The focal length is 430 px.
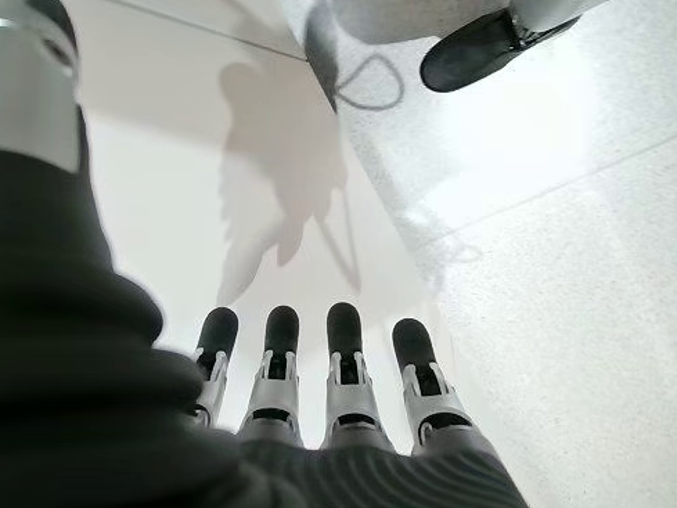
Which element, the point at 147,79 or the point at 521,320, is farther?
the point at 521,320

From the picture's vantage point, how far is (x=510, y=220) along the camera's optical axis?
57.3 centimetres

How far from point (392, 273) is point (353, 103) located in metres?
0.227

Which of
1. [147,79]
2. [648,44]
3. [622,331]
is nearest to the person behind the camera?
[147,79]

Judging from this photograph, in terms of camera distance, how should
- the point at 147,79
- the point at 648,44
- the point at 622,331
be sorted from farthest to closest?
1. the point at 622,331
2. the point at 648,44
3. the point at 147,79

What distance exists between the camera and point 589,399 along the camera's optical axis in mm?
639

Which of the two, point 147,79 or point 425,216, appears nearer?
point 147,79

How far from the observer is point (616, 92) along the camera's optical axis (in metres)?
0.510

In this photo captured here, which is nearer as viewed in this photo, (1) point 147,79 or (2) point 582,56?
(1) point 147,79

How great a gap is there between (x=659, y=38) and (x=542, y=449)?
0.535 meters

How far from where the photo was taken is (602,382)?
628 millimetres

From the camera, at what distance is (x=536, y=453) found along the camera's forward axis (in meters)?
0.678

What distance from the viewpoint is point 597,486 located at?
0.680 metres

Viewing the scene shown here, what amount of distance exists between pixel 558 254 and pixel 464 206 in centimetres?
12.6

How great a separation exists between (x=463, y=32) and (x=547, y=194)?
0.215m

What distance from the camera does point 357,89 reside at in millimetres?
542

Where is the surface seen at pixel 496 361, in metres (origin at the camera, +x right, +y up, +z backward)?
(0.214, -0.147, -0.641)

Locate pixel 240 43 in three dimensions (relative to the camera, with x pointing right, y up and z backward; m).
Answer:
(-0.073, 0.156, -0.314)

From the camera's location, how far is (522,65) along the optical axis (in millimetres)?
512

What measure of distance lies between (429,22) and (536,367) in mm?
465

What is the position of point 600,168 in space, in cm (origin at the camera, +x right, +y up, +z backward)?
(29.6, 10.0, -53.8)

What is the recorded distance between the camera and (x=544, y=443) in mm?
671

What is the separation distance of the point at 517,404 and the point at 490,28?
49.2cm
